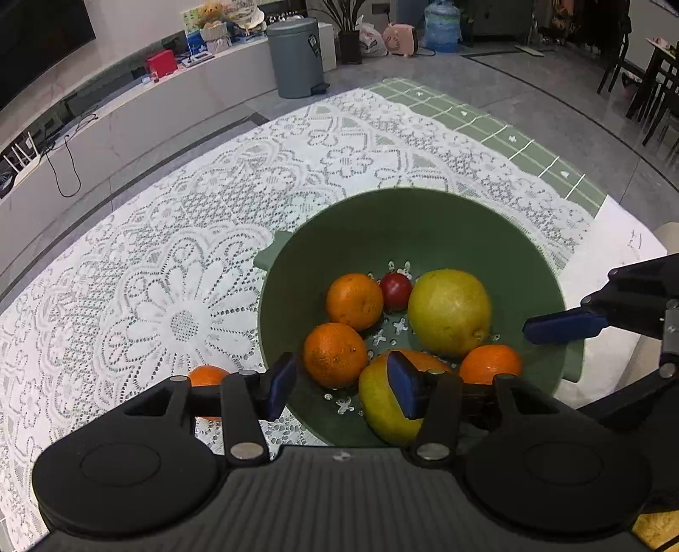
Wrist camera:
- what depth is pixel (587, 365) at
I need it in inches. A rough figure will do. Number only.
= 9
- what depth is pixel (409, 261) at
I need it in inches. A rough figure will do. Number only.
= 11
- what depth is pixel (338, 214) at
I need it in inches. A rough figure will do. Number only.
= 9
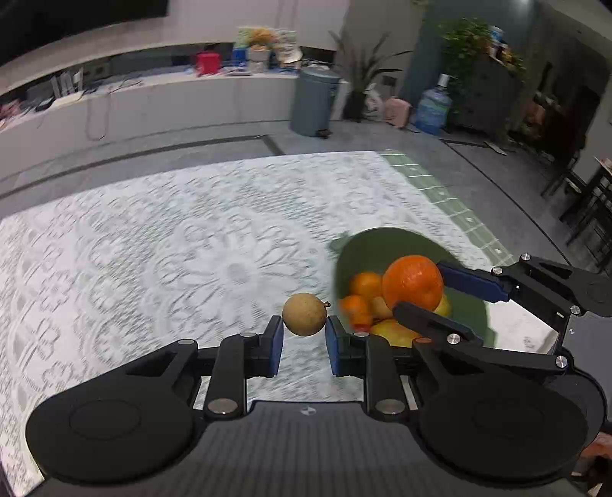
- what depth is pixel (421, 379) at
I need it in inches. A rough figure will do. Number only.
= 3
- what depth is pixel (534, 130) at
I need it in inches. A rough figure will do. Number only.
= 130
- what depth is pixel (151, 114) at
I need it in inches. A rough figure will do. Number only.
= 50
